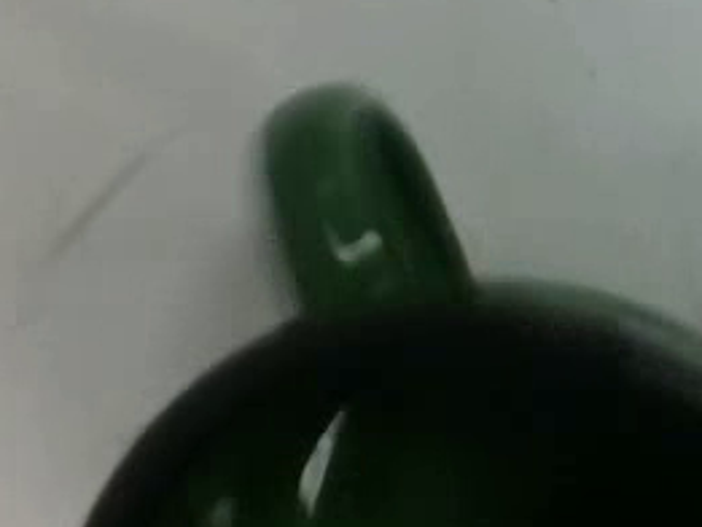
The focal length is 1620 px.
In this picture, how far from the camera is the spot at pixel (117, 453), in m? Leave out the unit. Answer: 0.242
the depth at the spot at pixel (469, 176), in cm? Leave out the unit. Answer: 22.9
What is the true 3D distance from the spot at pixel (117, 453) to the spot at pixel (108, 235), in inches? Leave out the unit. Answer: 1.3
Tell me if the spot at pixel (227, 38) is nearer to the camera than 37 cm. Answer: Yep
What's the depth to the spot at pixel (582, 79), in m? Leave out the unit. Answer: 0.225
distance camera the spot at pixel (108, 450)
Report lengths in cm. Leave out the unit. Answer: 24.2
